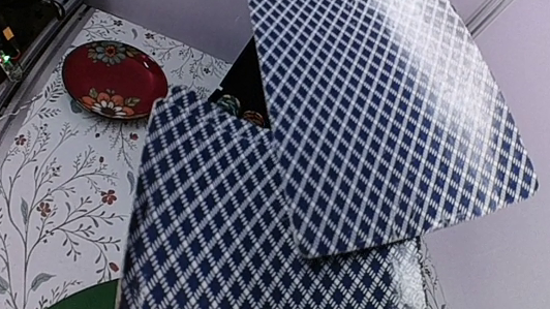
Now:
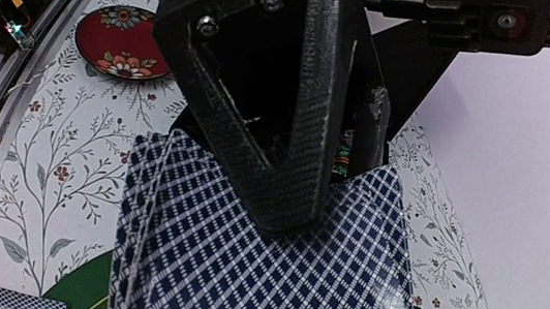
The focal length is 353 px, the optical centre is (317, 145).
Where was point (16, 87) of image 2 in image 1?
[3, 117]
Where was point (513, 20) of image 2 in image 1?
moved
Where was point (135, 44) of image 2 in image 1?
[120, 82]
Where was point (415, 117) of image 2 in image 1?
hidden
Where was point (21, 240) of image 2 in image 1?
[3, 272]
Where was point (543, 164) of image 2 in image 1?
[518, 211]
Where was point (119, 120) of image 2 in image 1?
[101, 159]
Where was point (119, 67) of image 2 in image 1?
[103, 105]
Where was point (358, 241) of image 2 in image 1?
moved
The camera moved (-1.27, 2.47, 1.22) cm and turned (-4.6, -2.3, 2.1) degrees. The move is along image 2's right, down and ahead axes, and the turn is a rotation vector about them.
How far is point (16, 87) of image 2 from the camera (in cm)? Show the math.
Match in image 1: (3, 117)
Lens distortion: too large to triangulate
Depth: about 29.8 cm
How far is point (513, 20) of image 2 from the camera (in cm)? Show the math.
Match in image 1: it moved, so can't triangulate
Depth: about 11.0 cm
